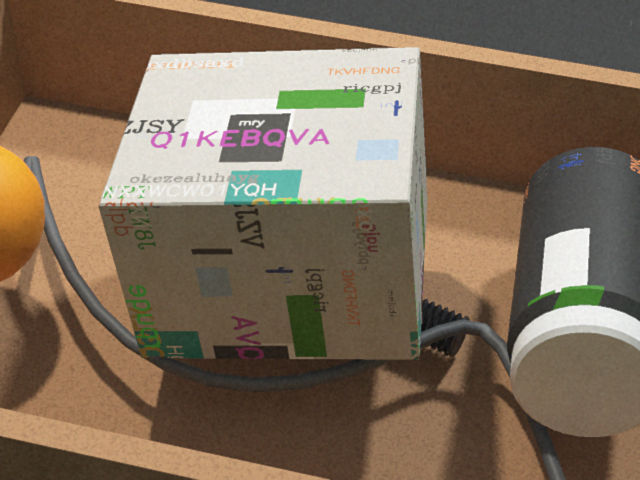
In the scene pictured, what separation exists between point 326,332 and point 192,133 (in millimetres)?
93

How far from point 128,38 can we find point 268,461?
0.23 metres

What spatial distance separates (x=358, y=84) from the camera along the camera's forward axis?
48.7cm

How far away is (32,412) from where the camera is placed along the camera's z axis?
1.692 ft

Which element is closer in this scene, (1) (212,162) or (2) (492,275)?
(1) (212,162)

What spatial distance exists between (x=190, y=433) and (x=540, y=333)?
15.3 cm

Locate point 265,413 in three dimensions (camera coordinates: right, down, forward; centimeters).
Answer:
(-2.3, 7.3, 51.9)

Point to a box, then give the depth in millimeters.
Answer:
(273,205), 439 millimeters

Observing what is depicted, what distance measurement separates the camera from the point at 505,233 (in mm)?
597

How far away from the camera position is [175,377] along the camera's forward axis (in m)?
0.53

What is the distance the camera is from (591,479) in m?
0.50

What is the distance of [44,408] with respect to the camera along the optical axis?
0.52 meters

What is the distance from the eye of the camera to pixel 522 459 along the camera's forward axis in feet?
1.67

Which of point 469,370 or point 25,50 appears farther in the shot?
point 25,50

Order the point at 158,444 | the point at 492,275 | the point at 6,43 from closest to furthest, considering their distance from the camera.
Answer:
the point at 158,444 → the point at 492,275 → the point at 6,43

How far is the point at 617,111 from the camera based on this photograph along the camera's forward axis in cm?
57.5

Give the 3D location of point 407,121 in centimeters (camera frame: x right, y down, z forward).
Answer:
(3.3, -4.5, 46.6)

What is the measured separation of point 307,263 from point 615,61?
1.038 ft
